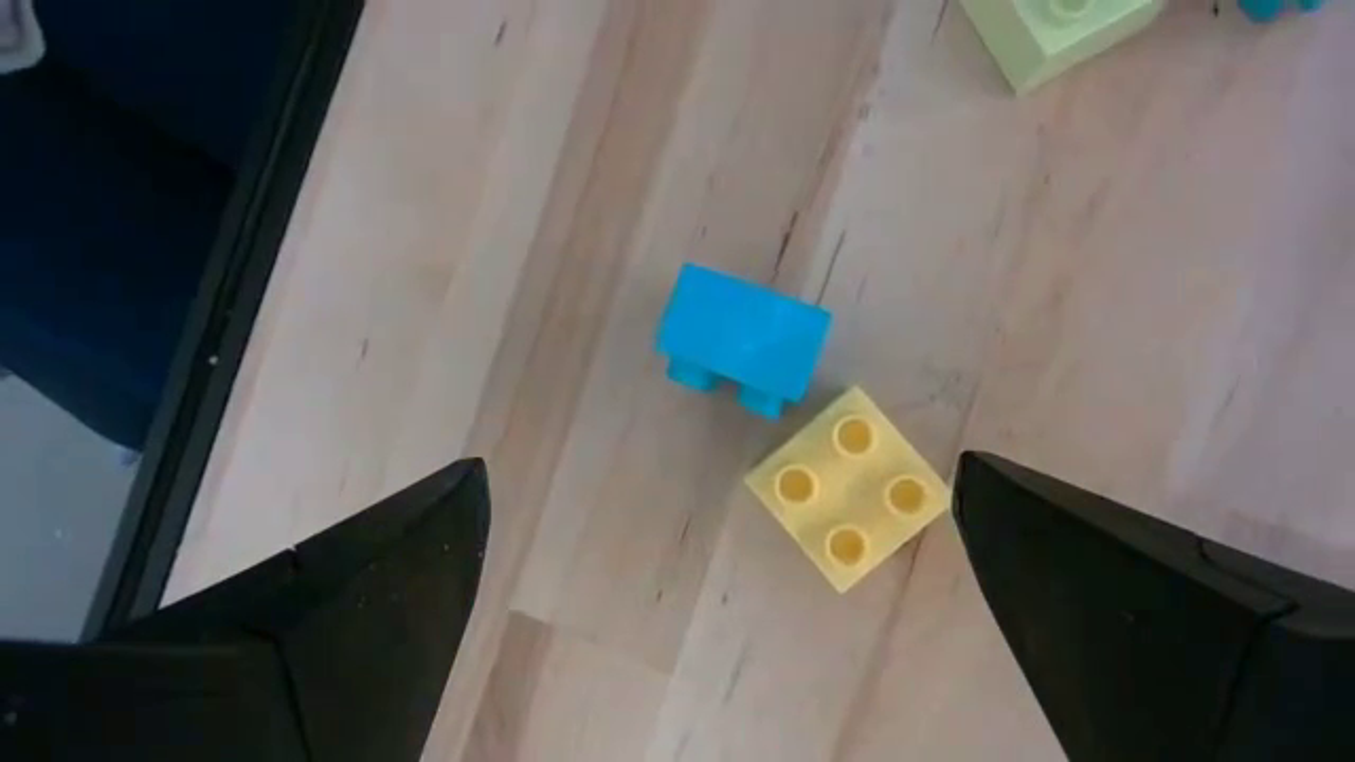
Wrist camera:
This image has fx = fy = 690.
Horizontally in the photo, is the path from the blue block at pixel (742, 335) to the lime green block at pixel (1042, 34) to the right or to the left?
right
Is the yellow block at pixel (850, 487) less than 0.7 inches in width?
No
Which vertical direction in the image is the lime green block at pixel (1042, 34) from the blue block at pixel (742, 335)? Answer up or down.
up
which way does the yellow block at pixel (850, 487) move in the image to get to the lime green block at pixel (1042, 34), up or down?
up
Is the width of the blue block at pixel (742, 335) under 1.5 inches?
Yes
